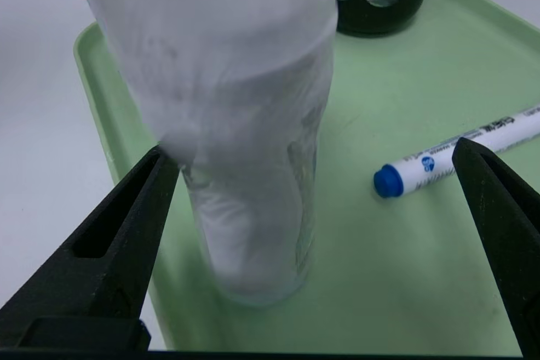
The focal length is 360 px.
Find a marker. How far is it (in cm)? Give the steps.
Position in the image: (415, 171)
Endpoints: (489, 123), (500, 151)
Size in the image = sqrt((500 - 489)^2 + (151 - 123)^2) = 30 px
Actual size ≈ 1.5 cm
Depth = focal length * actual size / size in the image = 360 * 1.5 / 30 = 18.0 cm
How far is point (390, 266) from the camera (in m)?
0.159
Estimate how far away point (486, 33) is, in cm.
27.0
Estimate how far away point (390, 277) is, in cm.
15.6
